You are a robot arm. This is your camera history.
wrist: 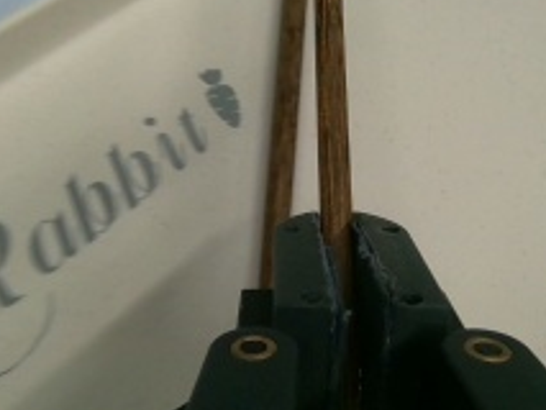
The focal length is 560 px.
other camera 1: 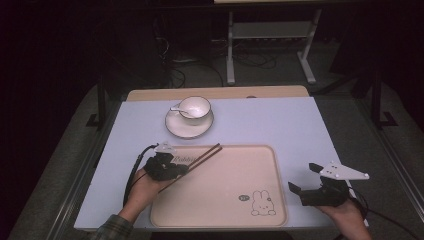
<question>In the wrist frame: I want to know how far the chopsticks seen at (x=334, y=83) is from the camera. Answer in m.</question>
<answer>0.128 metres</answer>
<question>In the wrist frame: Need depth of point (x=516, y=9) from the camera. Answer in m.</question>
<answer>0.196 metres</answer>
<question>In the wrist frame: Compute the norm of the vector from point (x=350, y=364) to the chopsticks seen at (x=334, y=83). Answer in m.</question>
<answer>0.067 metres</answer>
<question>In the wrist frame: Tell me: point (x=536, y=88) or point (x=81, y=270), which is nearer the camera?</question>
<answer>point (x=81, y=270)</answer>
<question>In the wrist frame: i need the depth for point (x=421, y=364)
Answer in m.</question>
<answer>0.077 metres</answer>
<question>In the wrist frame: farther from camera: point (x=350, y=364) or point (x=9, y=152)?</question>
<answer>point (x=9, y=152)</answer>
